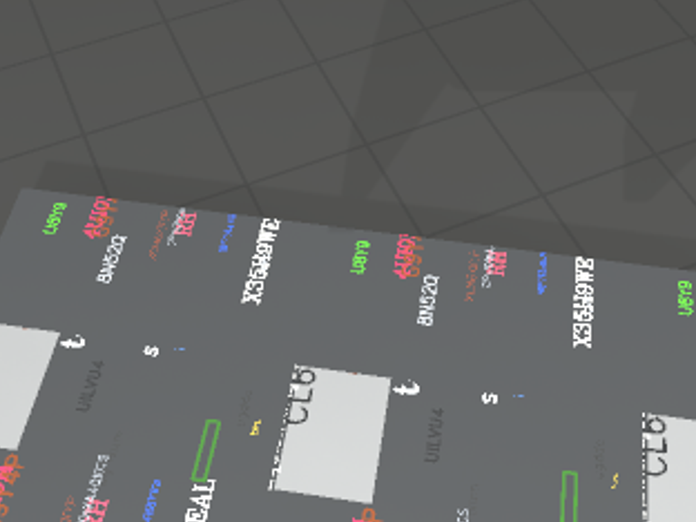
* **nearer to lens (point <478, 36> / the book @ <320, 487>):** book @ <320, 487>
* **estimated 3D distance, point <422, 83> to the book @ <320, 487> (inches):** 5.9
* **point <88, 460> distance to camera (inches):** 9.5
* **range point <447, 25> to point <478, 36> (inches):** 0.5
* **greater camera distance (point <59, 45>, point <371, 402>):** point <59, 45>
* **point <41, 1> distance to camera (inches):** 13.9
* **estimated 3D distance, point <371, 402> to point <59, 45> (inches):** 6.9
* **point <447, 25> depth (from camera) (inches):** 13.6
